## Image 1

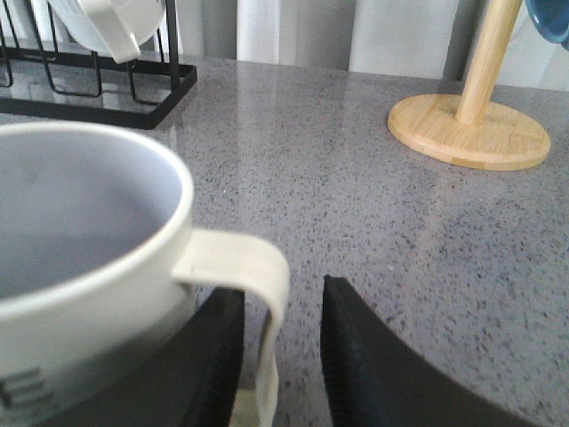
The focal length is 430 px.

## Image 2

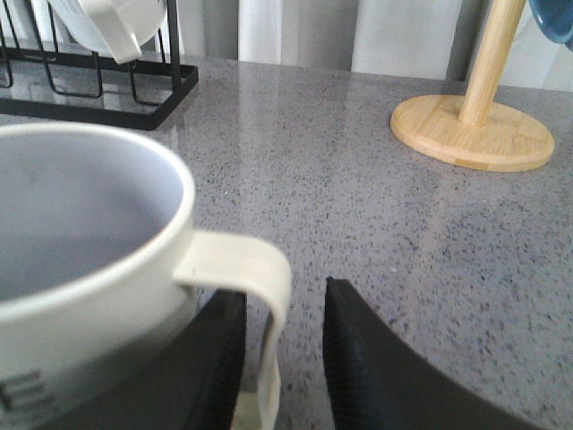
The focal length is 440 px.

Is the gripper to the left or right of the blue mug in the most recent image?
Left
